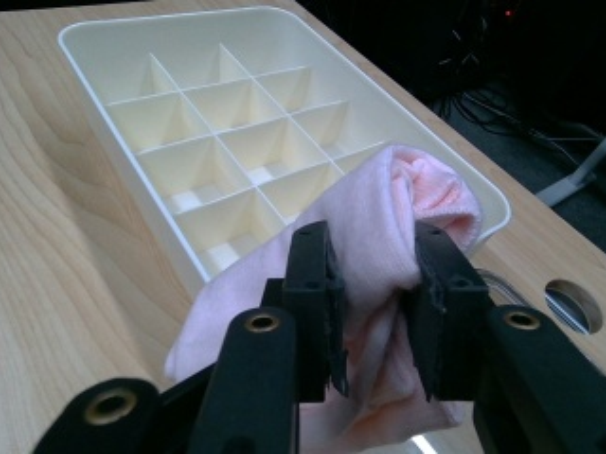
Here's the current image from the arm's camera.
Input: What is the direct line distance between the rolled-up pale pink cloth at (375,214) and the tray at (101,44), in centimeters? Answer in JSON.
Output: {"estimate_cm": 32.2}
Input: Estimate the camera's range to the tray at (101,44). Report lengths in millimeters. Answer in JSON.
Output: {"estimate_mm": 323}
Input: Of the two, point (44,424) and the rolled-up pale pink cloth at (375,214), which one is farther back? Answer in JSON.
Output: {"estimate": "point (44,424)"}
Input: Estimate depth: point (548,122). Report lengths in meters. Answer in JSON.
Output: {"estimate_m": 1.674}
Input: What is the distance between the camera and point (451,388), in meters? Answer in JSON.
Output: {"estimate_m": 0.073}
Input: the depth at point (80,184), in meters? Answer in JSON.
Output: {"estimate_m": 0.314}
